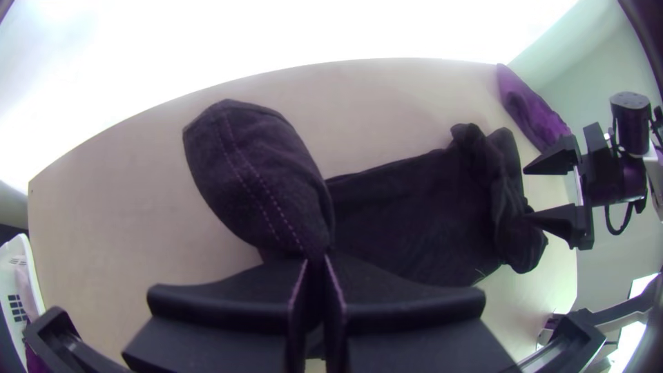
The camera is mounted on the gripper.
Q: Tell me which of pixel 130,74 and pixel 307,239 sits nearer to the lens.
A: pixel 307,239
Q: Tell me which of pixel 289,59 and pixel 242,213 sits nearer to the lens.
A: pixel 242,213
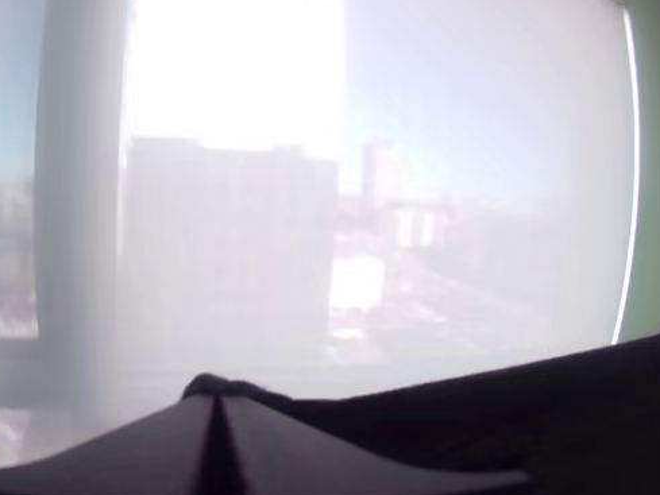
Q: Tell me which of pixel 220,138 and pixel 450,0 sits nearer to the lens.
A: pixel 220,138
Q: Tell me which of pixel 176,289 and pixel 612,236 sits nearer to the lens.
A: pixel 176,289
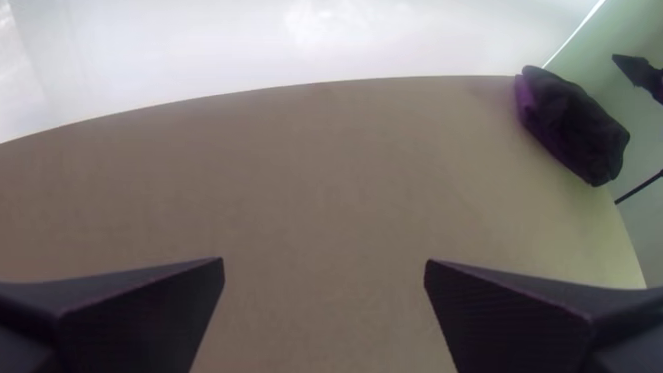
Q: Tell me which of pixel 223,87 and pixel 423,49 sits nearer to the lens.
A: pixel 223,87
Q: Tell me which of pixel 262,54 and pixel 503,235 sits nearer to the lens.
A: pixel 503,235
